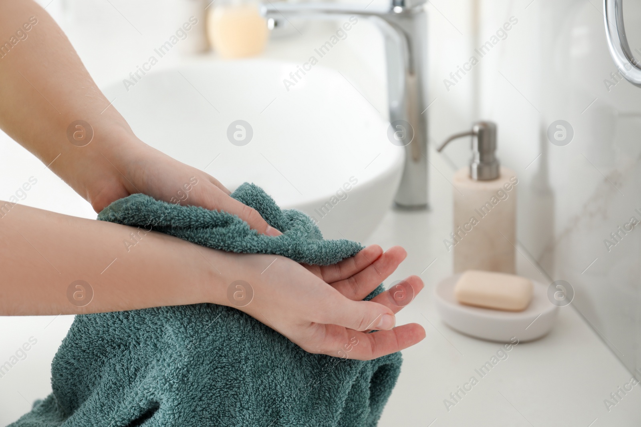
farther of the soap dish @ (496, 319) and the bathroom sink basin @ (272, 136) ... The bathroom sink basin.
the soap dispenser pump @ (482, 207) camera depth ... 37.9in.
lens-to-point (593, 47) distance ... 33.4in.
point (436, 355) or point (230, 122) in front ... Point (436, 355).
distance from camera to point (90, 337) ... 27.4in.
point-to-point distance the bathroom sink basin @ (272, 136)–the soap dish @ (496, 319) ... 20.4in.
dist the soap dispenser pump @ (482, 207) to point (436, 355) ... 6.9in.
